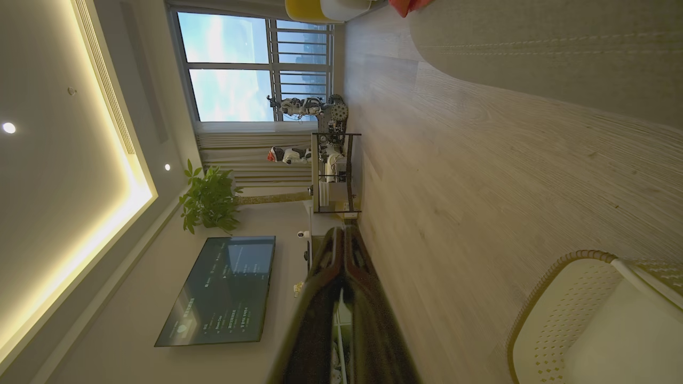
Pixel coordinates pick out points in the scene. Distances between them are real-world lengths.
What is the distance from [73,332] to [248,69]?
3.336m

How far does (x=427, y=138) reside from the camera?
1091 millimetres

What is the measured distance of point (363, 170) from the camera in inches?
94.57

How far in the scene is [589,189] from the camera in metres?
0.455

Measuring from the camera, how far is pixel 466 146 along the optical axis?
0.825 meters

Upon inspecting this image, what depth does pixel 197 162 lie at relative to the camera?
12.772 feet

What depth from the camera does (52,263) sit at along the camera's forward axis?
2194 mm

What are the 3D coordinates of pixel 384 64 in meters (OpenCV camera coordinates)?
(0.276, -0.806, 1.665)

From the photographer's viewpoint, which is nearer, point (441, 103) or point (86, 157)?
point (441, 103)

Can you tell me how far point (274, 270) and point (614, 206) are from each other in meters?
2.613

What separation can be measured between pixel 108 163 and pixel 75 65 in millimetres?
982

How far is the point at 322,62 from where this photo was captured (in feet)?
11.974

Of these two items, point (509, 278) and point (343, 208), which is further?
point (343, 208)

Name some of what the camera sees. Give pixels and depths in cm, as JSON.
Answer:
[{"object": "potted plant", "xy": [208, 199], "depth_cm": 345.1}, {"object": "wall screen", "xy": [219, 291], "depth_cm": 243.0}, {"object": "shelf rack", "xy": [333, 174], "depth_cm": 301.7}]

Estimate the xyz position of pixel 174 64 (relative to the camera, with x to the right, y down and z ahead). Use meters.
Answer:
(-2.034, -1.568, 3.197)

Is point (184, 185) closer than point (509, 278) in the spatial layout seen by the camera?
No

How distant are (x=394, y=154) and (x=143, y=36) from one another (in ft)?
11.085

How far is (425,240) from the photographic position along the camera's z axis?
3.820 feet
